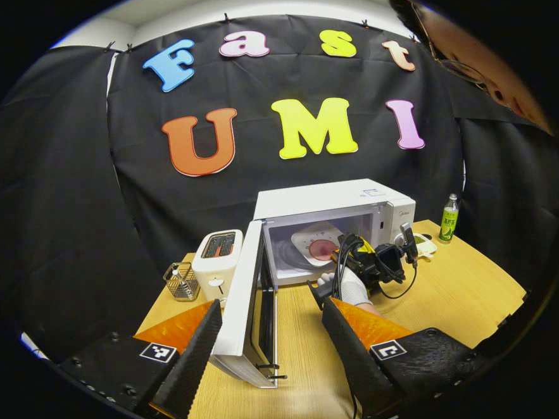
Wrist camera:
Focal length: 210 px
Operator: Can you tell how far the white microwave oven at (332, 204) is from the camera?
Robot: 48.3 cm
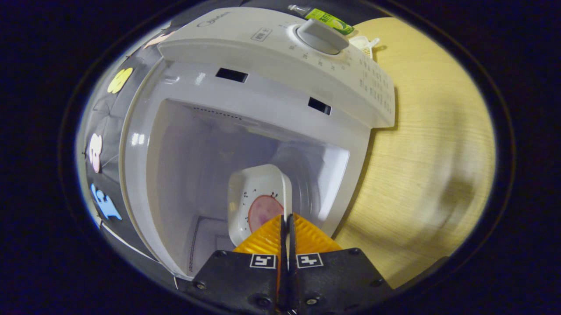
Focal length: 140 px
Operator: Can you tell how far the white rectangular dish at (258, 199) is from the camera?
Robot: 19.4 cm
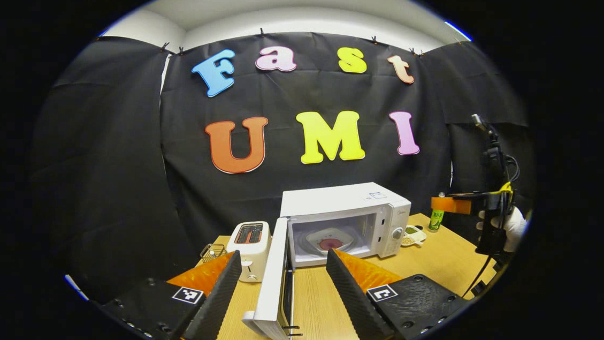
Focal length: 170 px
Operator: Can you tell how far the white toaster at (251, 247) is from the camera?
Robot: 41.4 cm
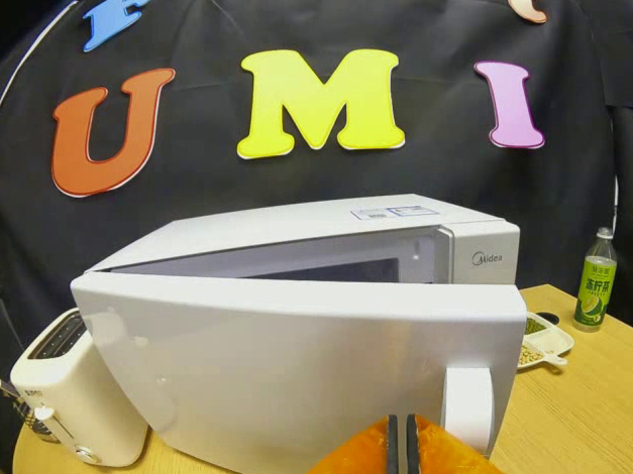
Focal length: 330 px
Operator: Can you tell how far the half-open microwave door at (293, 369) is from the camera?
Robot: 15.5 cm
